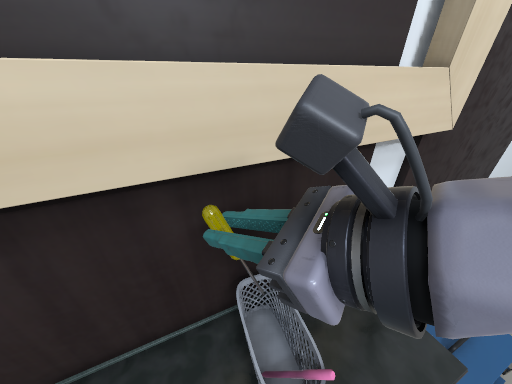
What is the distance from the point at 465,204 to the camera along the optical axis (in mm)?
67

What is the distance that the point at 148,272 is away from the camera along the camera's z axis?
0.287 m

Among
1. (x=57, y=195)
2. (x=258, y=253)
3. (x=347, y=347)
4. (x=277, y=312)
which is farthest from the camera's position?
(x=277, y=312)

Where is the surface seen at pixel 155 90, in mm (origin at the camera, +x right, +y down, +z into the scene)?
(-83, -84, 162)

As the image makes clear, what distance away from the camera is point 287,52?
22.9 centimetres

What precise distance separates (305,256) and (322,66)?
0.680 ft

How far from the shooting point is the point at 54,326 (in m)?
0.264

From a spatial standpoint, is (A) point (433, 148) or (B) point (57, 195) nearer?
(B) point (57, 195)

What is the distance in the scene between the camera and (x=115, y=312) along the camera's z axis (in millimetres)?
295

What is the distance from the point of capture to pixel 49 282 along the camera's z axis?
0.235 metres

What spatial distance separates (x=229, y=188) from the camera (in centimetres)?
27.9

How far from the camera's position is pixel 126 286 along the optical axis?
282 mm

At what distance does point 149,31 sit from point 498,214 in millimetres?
253

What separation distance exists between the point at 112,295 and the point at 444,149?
0.742 m

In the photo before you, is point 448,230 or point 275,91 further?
point 275,91

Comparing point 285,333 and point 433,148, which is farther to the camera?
point 433,148

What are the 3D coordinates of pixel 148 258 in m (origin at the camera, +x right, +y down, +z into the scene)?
(-0.152, 0.094, 0.276)

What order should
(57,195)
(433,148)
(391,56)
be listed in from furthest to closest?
(433,148)
(391,56)
(57,195)

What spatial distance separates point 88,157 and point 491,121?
2.798ft

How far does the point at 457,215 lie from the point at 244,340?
1.328 feet

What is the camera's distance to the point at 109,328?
303 millimetres

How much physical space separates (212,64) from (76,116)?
115 millimetres

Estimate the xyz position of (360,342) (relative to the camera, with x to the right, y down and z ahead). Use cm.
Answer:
(19.0, 27.3, 35.4)
